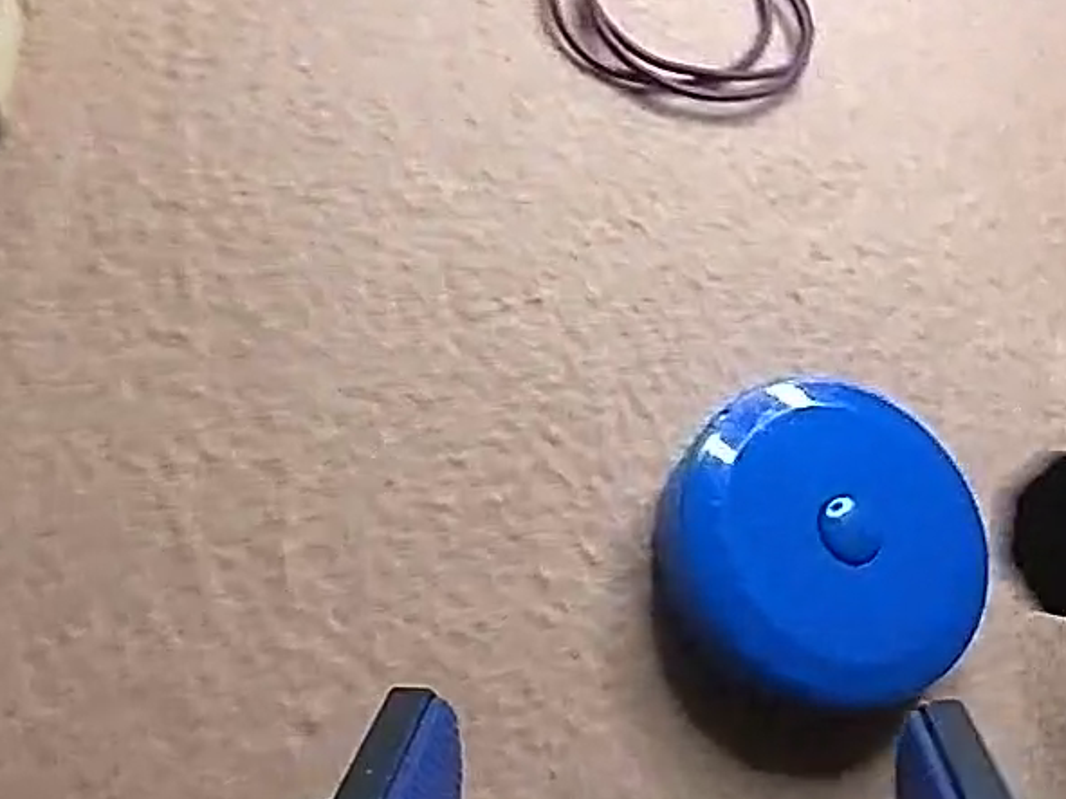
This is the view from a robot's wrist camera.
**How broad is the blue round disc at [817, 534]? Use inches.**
I'd estimate 2.0 in.

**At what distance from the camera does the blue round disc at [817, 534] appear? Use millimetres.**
The camera is 153 mm from the blue round disc at [817, 534].

